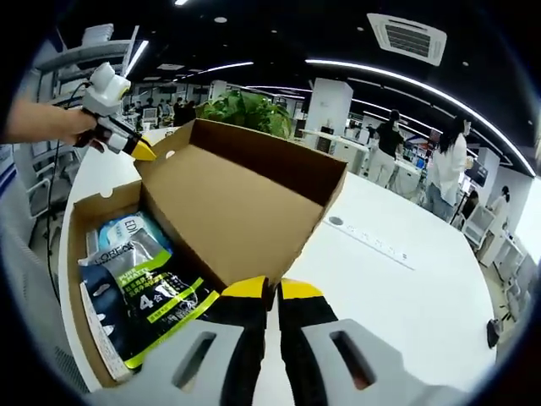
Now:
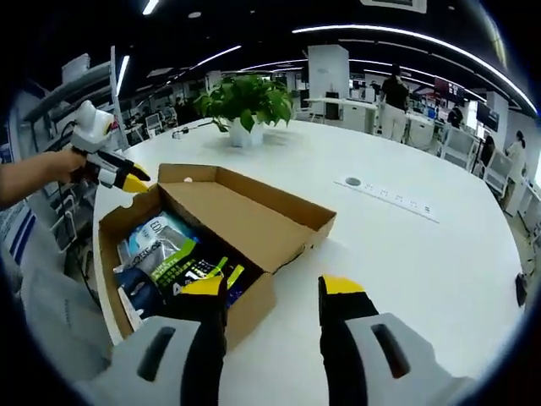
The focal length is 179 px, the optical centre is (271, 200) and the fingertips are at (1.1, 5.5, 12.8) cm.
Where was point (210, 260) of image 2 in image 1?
[184, 279]
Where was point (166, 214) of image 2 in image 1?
[143, 215]
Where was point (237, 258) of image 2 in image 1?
[213, 283]
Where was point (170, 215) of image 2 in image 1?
[147, 217]
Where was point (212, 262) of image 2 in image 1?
[186, 281]
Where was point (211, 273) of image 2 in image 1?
[185, 293]
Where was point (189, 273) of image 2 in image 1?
[160, 288]
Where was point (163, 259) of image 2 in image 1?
[133, 265]
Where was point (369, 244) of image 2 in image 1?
[344, 284]
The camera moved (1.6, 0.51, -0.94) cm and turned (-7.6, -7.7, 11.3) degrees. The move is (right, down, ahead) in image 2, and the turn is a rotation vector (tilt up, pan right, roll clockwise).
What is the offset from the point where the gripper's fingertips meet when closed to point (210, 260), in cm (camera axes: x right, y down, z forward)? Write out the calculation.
Same point in image 1: (184, 279)
Lens distortion: too large to triangulate
Depth by eye ≈ 18.2 cm
Right of the camera ≈ -6.7 cm
Down from the camera ≈ 6.8 cm
Offset = (right, down, depth) − fingertips = (-6.7, 6.8, 18.2) − (1.1, 5.5, 12.8) = (-7.8, 1.3, 5.4) cm
Between the fingers? no
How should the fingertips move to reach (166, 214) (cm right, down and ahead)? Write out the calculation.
Same point in image 1: (143, 215)
Lens distortion: too large to triangulate
Depth by eye ≈ 29.4 cm
Right of the camera ≈ -19.7 cm
Down from the camera ≈ 2.7 cm
Offset = (right, down, depth) − fingertips = (-19.7, 2.7, 29.4) − (1.1, 5.5, 12.8) = (-20.8, -2.8, 16.6) cm
Between the fingers? no
